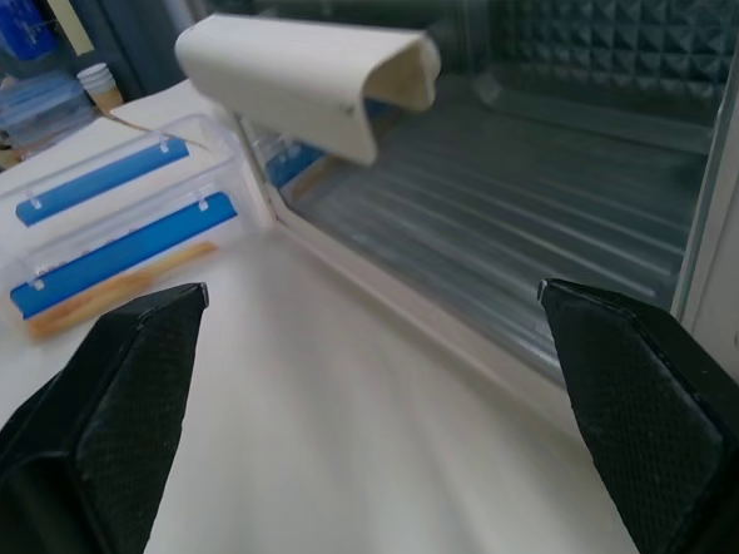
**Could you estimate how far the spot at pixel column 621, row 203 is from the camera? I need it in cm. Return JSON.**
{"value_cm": 25.8}

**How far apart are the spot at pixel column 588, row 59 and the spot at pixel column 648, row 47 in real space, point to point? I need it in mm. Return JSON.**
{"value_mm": 36}

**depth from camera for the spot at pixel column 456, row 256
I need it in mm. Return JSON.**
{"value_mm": 264}

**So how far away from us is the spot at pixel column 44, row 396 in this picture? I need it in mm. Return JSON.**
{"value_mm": 60}

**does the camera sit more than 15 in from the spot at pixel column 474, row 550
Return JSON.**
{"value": false}

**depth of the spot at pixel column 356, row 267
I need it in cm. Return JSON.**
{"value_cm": 27.9}

